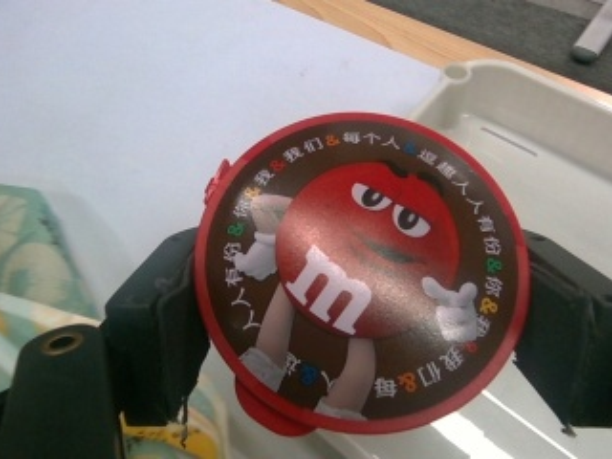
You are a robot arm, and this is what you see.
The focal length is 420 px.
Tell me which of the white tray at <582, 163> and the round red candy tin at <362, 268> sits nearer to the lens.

the round red candy tin

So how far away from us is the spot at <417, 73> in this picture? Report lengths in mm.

about 277 mm

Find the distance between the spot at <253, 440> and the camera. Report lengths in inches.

about 7.2 in

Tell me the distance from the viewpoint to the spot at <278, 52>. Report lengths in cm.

about 30.0 cm

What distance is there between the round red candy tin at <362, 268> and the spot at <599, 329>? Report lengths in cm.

about 4.0 cm

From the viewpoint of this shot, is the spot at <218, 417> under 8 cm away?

no

